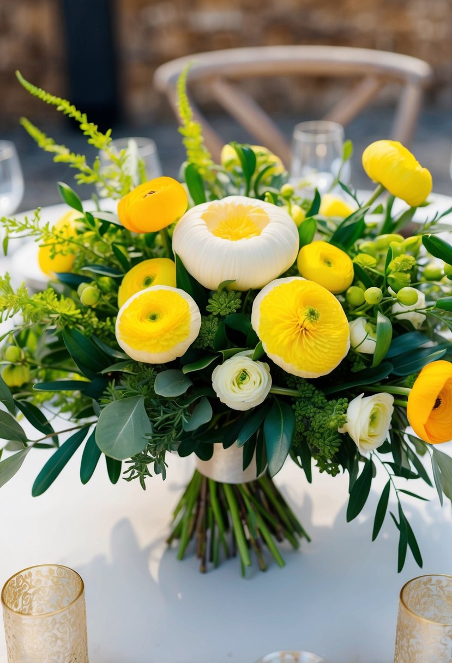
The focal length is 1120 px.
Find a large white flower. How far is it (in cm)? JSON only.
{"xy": [236, 242], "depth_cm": 88.0}
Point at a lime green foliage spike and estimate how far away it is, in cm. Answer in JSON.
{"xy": [192, 132], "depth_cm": 100.6}
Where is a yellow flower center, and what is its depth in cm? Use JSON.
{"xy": [303, 325], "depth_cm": 85.2}
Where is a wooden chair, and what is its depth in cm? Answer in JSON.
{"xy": [297, 64], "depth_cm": 237.7}
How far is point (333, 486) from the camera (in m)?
1.140
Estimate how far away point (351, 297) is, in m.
0.918
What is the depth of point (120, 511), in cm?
110.5
